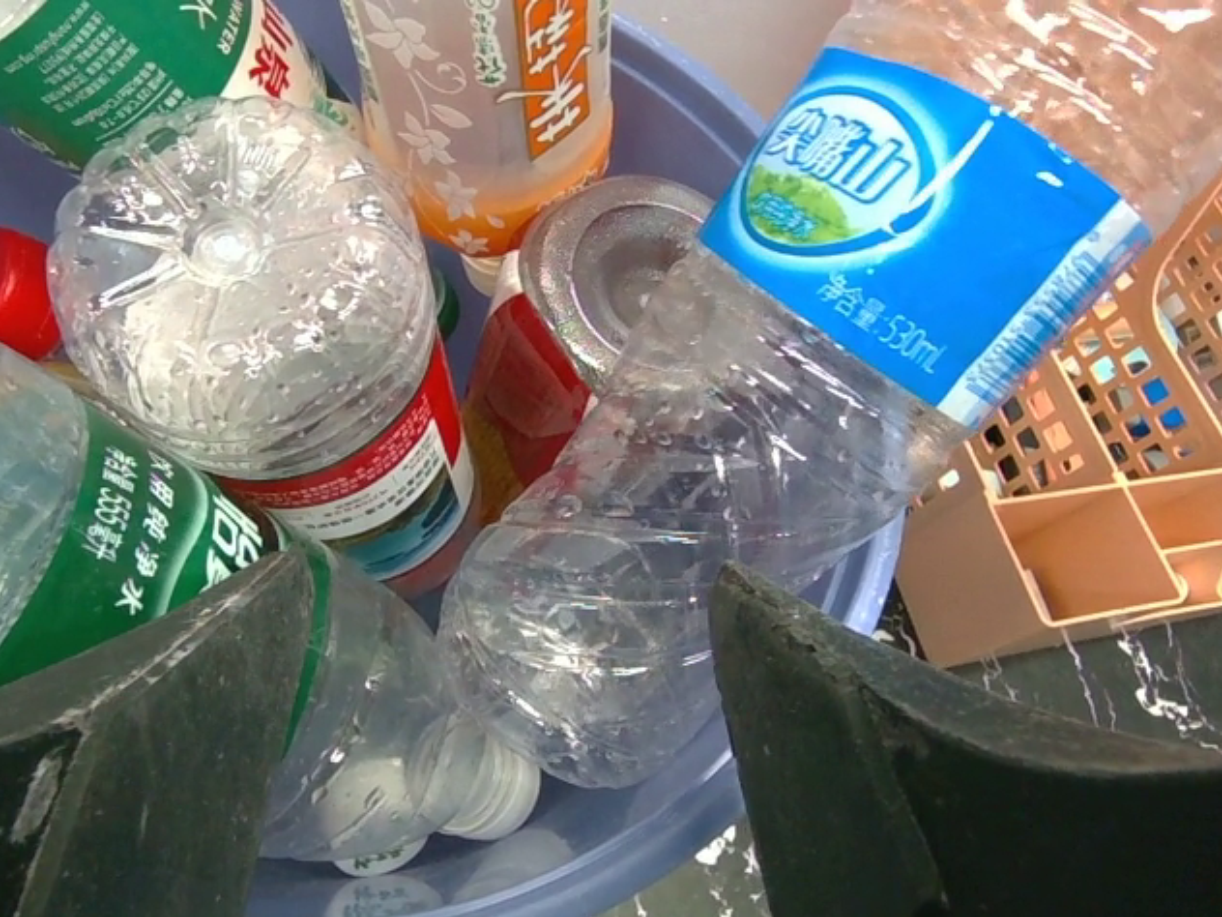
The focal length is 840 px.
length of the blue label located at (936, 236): 47 mm
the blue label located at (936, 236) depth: 102 mm
